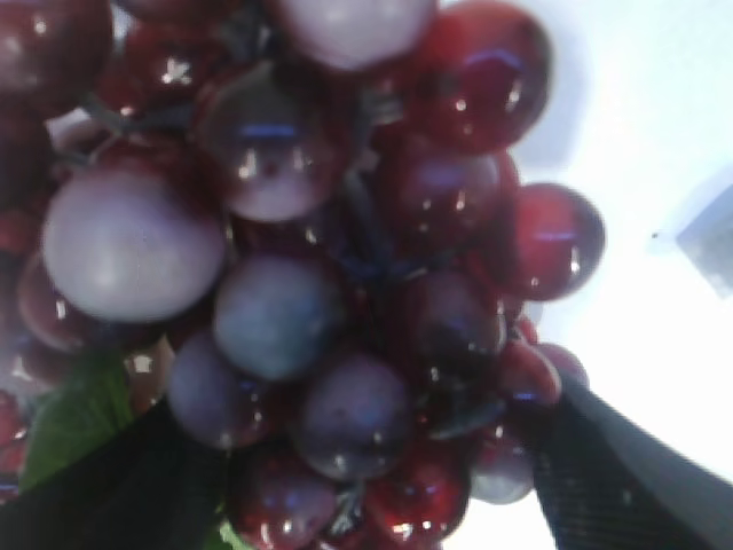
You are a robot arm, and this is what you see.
depth reading for the spot at (420, 356): 79 millimeters
the spot at (597, 193) depth (from camera): 122 millimeters
greater camera distance (the spot at (452, 65), the spot at (575, 455)): the spot at (575, 455)
